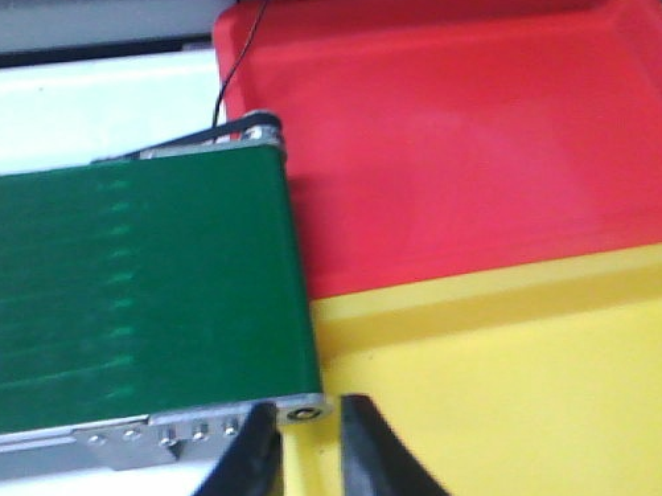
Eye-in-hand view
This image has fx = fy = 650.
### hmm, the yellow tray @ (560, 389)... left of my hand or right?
Right.

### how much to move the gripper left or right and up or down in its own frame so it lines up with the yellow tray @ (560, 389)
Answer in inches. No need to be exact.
Right by 5 in and down by 5 in.

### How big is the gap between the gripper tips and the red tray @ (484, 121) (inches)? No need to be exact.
Around 15 in.

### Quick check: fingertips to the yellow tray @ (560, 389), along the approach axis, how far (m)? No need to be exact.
Around 0.22 m.

